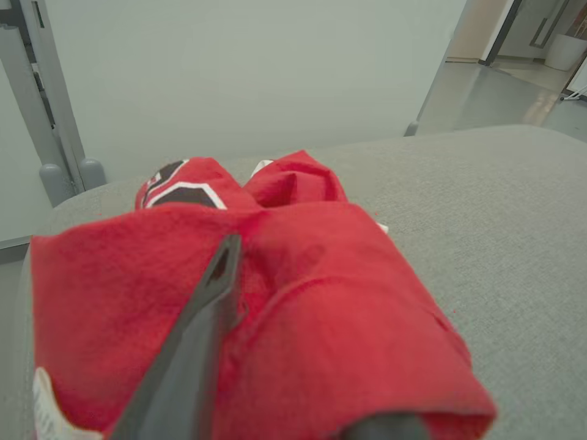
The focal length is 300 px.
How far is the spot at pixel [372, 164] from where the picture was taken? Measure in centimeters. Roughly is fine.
~43 centimeters
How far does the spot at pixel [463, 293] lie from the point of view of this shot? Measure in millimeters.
~276 millimeters
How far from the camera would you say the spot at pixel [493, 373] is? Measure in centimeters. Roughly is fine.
~23 centimeters
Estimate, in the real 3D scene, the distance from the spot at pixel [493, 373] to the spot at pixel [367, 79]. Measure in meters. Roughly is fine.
~0.76 meters
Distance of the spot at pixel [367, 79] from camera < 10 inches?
No
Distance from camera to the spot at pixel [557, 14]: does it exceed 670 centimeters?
No
